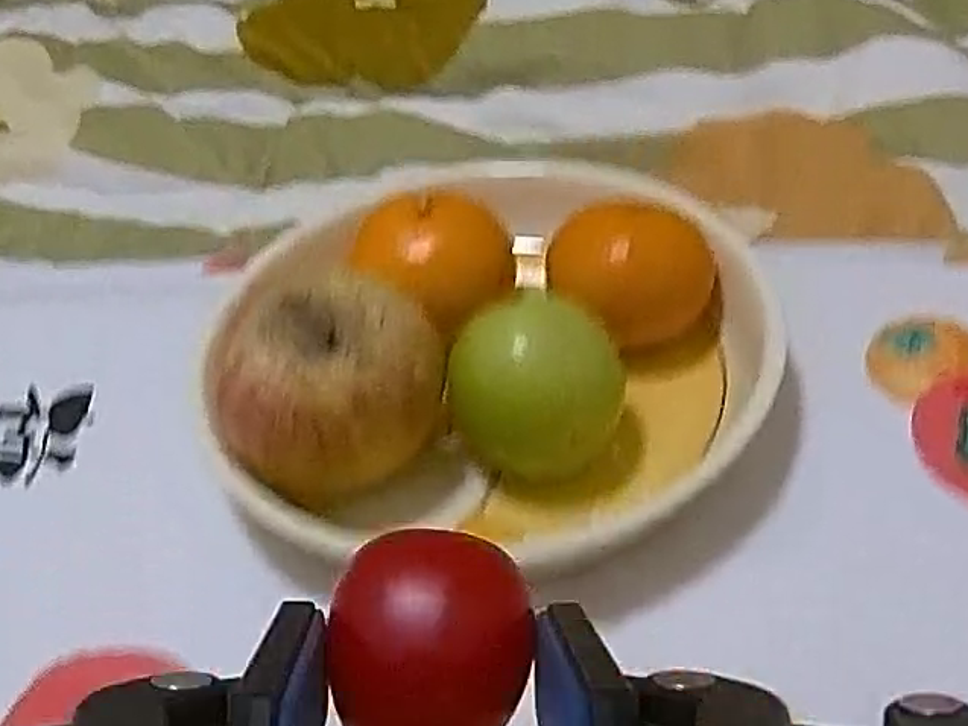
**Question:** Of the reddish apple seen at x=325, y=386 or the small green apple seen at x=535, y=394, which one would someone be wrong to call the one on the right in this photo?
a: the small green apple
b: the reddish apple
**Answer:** b

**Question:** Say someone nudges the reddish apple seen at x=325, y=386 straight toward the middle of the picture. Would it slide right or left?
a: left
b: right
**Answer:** b

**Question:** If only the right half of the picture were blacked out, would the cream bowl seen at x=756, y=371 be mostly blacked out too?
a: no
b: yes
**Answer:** b

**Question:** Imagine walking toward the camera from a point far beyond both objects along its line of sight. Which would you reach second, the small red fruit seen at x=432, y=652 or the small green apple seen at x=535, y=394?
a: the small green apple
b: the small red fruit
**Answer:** b

